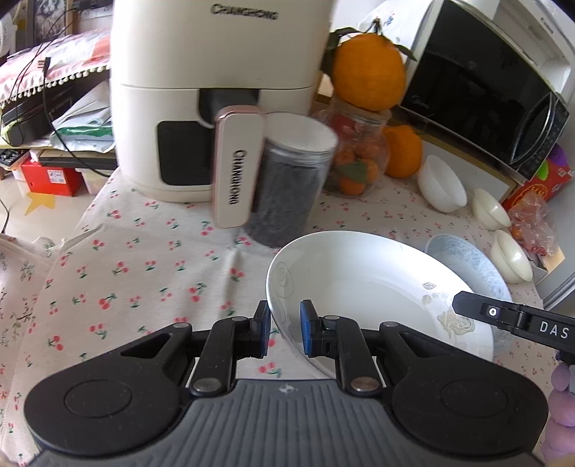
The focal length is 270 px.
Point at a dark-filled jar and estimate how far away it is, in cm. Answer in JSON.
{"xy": [288, 180], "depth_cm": 21.7}
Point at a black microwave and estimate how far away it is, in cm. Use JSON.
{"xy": [482, 83], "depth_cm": 32.2}
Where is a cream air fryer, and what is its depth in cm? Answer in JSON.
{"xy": [216, 97], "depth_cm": 18.0}
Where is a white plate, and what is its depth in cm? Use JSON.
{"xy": [363, 284], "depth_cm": 20.7}
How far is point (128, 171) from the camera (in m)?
0.253
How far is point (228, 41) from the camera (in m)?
0.160
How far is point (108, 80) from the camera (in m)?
0.454
